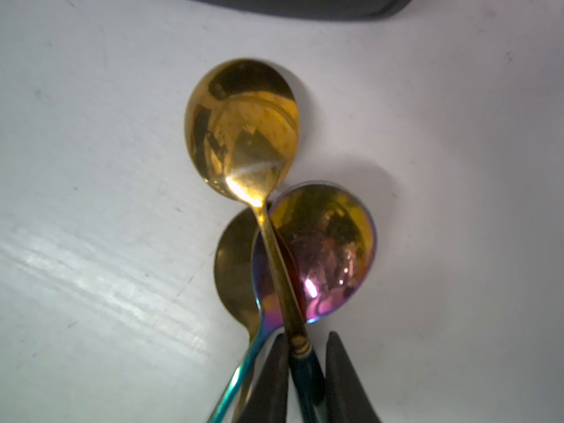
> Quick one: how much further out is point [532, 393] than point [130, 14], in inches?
1.1
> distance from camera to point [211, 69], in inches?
3.3
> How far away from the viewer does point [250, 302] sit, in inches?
3.2
